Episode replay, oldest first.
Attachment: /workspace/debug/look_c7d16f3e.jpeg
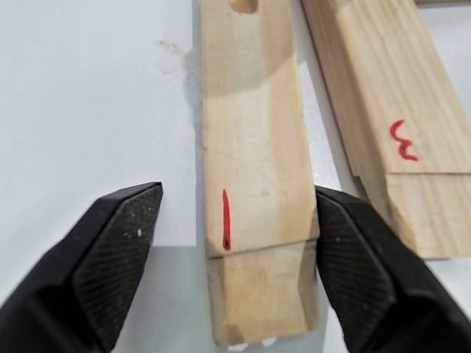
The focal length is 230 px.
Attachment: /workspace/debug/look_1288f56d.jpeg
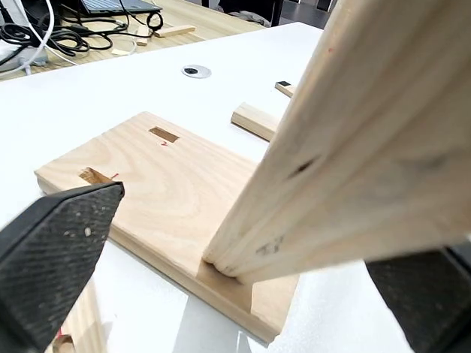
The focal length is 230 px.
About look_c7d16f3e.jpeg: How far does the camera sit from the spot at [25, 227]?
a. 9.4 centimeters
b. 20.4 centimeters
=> a.
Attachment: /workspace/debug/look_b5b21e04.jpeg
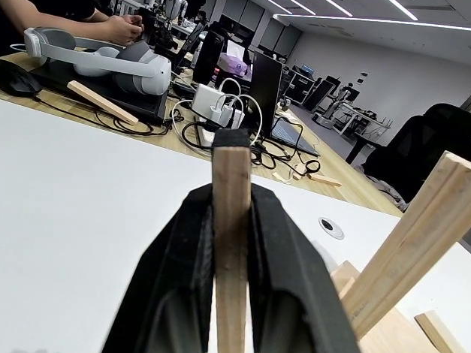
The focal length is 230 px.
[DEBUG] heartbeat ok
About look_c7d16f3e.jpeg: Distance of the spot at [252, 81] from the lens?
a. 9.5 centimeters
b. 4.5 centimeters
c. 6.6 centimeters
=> a.
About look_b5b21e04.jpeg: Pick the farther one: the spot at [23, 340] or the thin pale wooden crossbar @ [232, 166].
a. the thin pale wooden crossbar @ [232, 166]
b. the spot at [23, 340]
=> b.
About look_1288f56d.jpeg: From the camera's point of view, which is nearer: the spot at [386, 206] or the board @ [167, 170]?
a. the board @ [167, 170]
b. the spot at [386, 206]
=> b.
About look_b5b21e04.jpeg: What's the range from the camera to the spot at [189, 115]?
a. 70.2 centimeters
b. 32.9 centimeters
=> a.
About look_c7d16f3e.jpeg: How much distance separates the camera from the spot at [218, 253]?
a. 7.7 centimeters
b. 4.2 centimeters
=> a.
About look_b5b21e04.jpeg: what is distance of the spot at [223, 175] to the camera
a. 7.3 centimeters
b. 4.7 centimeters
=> a.
